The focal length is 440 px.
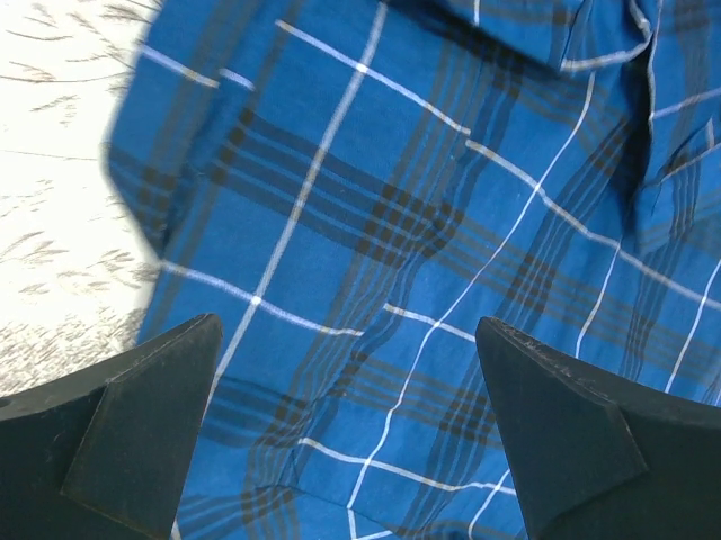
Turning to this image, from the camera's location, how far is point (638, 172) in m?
0.315

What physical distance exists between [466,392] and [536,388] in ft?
0.724

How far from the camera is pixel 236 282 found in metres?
0.223

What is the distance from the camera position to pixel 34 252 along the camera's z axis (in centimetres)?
20.4

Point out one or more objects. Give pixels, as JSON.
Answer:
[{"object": "plaid cloth", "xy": [428, 204]}]

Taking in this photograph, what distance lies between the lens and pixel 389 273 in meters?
0.260

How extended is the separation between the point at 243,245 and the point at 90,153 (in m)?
0.081

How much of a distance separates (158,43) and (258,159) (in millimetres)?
66

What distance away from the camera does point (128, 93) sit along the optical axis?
0.643 ft

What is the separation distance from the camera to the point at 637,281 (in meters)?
0.350

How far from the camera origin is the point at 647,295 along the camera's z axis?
0.357 m

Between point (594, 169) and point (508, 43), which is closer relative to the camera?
point (508, 43)

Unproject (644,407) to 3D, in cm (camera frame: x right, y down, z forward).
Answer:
(4.9, 2.2, 7.2)

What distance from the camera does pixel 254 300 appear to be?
22.7cm

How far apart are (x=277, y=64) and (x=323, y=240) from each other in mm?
89

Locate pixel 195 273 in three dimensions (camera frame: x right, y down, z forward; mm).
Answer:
(-77, 0, 217)

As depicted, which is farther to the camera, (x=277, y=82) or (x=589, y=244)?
(x=589, y=244)
